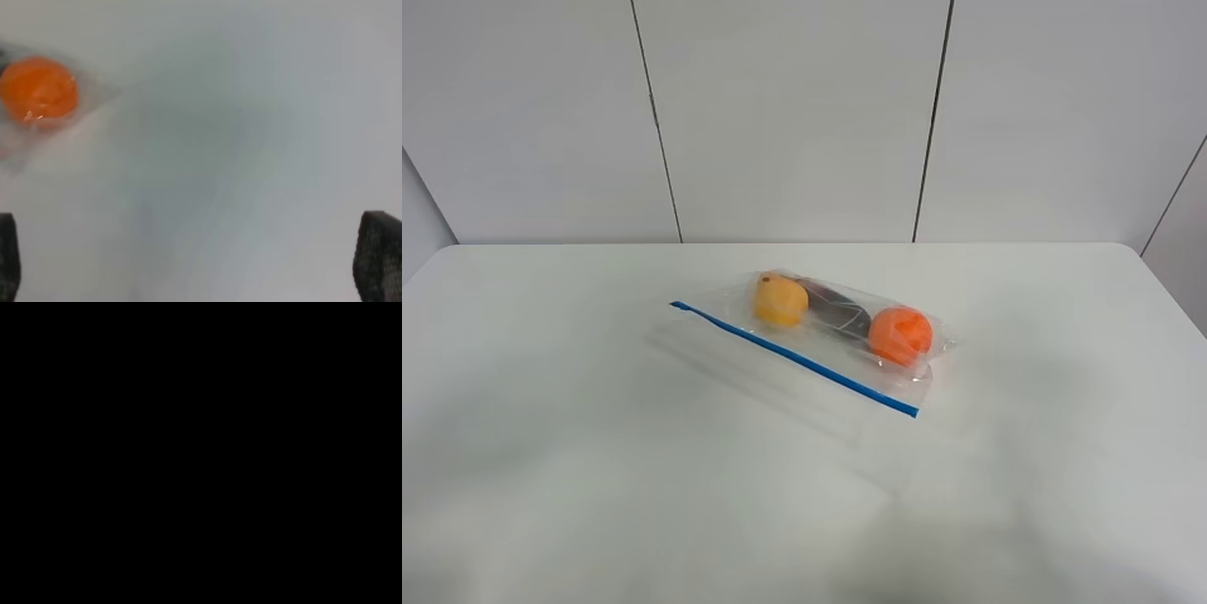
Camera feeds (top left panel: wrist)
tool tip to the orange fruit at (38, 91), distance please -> Approximately 346 millimetres.
